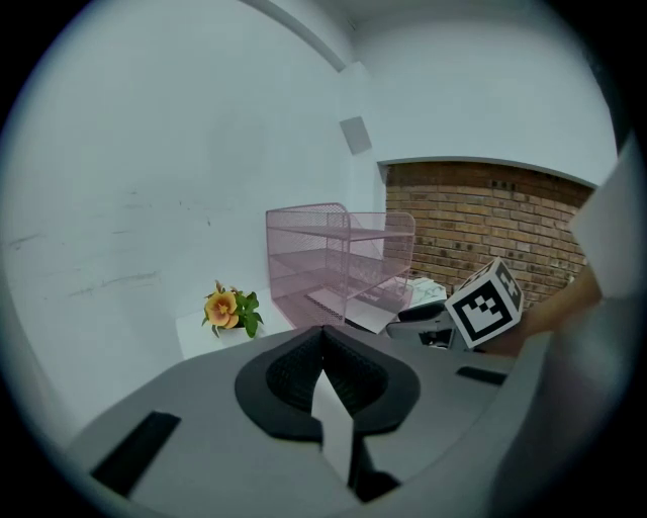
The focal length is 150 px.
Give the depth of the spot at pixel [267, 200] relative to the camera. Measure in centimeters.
50.4 centimeters.
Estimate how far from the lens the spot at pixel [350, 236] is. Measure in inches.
7.1 inches.
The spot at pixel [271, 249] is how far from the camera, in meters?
0.405 meters.
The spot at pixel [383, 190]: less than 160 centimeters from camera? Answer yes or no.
Yes.
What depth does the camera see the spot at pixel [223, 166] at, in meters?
0.370 meters.
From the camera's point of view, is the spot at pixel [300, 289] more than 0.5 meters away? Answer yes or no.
No.
